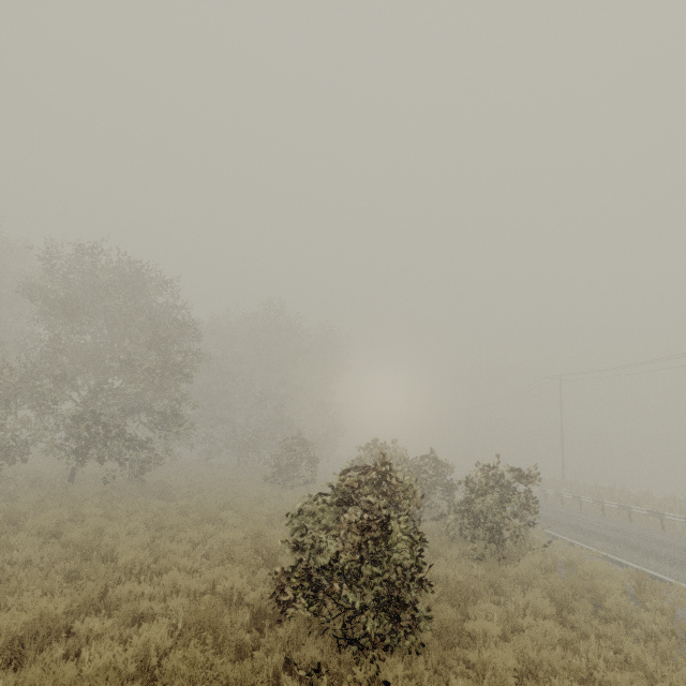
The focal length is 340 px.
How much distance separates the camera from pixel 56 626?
16.2 feet

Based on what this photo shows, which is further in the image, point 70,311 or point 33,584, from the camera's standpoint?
point 70,311

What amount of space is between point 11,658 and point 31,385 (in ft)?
47.4

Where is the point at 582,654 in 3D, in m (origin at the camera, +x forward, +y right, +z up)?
(5.42, 3.78, -4.92)

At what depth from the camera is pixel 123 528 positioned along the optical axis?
9.23 meters

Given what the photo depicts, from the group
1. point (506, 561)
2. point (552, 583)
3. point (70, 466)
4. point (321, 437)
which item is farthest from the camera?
point (321, 437)

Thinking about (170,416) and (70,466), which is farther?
(70,466)

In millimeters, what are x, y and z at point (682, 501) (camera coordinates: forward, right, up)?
(19156, 18947, -8830)

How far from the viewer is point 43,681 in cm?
345

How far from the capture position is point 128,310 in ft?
58.9

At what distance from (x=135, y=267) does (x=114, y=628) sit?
17.1m

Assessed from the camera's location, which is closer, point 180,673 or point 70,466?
point 180,673

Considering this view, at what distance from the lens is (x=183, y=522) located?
1062 centimetres

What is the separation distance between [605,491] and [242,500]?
79.4ft

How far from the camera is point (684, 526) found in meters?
18.6

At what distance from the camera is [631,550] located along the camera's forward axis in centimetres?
1213

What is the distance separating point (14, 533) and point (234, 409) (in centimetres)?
2236

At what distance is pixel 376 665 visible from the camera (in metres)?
4.05

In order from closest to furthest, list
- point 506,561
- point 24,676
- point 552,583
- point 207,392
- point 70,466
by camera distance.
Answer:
point 24,676 → point 552,583 → point 506,561 → point 70,466 → point 207,392

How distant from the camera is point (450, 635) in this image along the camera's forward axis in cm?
582

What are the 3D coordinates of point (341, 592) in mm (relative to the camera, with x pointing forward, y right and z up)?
(4820, -23, -3502)

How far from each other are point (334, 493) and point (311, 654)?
2418 mm

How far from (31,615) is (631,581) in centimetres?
1321
